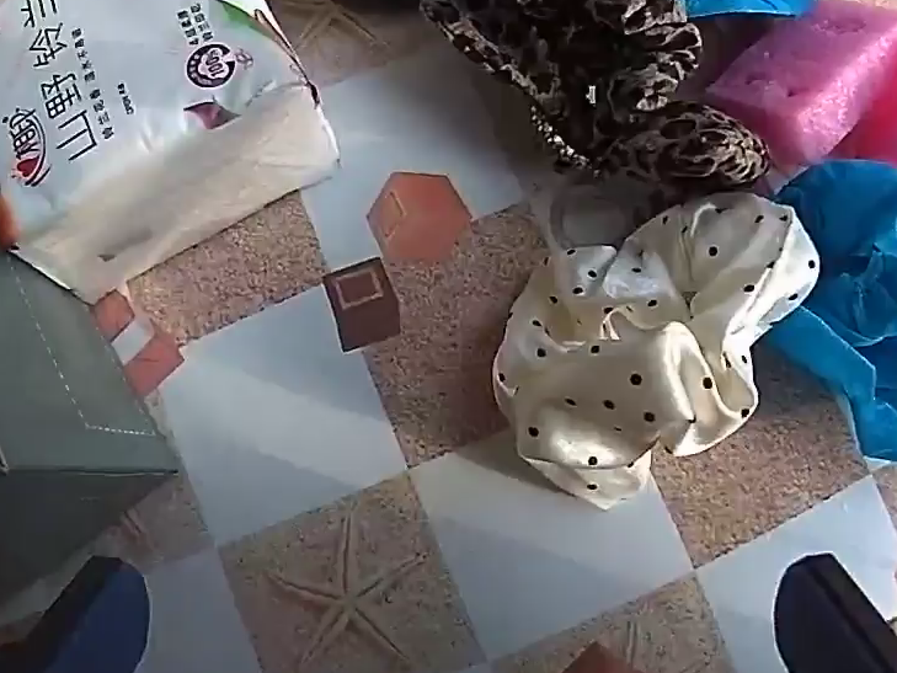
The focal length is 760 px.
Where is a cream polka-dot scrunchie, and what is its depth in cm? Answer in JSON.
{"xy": [646, 347], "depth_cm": 17.4}
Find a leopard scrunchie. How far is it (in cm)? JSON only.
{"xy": [585, 39], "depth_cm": 21.5}
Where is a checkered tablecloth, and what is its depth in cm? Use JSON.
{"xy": [382, 495], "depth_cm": 23.1}
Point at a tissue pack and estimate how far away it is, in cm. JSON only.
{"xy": [111, 27], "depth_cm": 19.2}
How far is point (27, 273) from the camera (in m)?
0.202
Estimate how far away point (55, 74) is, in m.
0.190
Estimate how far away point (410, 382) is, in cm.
23.9
